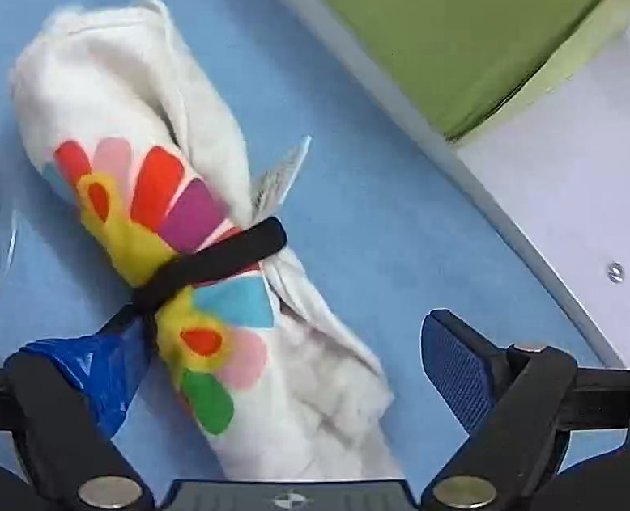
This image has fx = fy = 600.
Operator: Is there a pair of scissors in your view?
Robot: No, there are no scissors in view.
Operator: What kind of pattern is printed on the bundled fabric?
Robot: colorful petal-like shapes
Operator: Who's closer to the camera, the spot at [276, 85] or the spot at [90, 179]?
Robot: The spot at [90, 179].
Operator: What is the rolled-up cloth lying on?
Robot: a blue surface
Operator: Distance between the spot at [114, 306] and the white roll at [159, 159] please
Use inches.
Robot: About 2.1 in, straight-line.
Operator: Are the camera and the white roll at [159, 159] more than 2.5 in apart? (yes/no)
Robot: yes
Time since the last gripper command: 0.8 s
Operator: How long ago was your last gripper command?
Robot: 0.8 s
Operator: If I'm looking through this camera, how far away is the spot at [278, 104], in inches?
Robot: 8.1 in or so.
